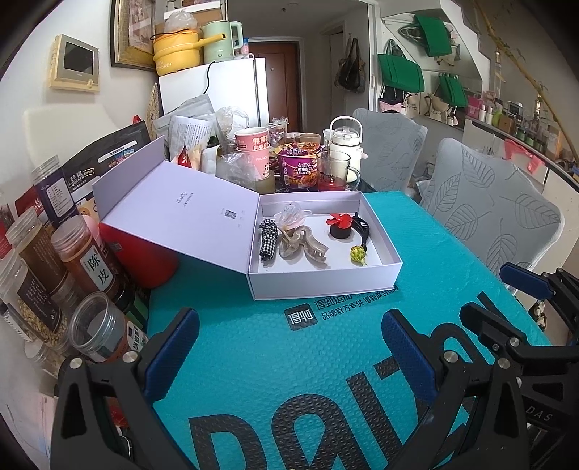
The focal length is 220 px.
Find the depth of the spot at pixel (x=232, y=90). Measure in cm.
82.3cm.
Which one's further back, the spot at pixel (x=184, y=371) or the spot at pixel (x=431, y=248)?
The spot at pixel (x=431, y=248).
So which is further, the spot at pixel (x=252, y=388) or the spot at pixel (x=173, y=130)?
The spot at pixel (x=173, y=130).
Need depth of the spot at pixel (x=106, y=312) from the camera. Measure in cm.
17.5cm.
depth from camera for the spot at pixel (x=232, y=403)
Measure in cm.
20.4cm.
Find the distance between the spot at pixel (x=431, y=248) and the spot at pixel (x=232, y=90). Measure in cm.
100.6cm.
